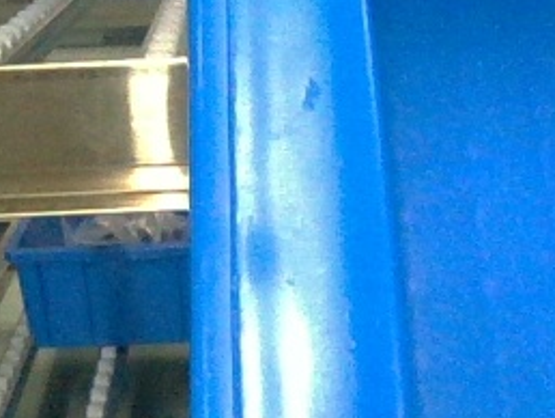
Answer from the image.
(1) Let me know the depth of pixel (x=448, y=35).
Solution: 28 cm
(2) What is the Euclidean distance between pixel (x=448, y=35) and pixel (x=248, y=330)?
Solution: 22 cm
(3) Estimate the camera's range to pixel (x=536, y=197).
Solution: 26 cm
(4) Pixel (x=248, y=330) is less than 18 cm from camera, true? Answer yes or no.
Solution: Yes
(5) Need depth of pixel (x=521, y=141) from the camera.
Solution: 27 cm
(6) How far away from the viewer does pixel (x=349, y=231) sit?
Solution: 8 cm
(7) Please give distance of pixel (x=536, y=197) from pixel (x=521, y=141).
Solution: 2 cm
(8) So which is further, pixel (x=351, y=214) or pixel (x=420, y=276)?
Solution: Pixel (x=420, y=276)
